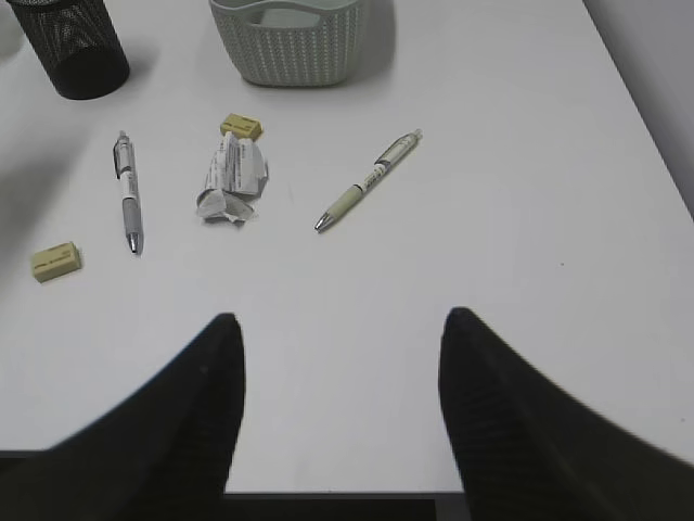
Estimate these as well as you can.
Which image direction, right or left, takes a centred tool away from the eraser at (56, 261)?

Right

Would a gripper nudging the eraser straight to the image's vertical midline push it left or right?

Right

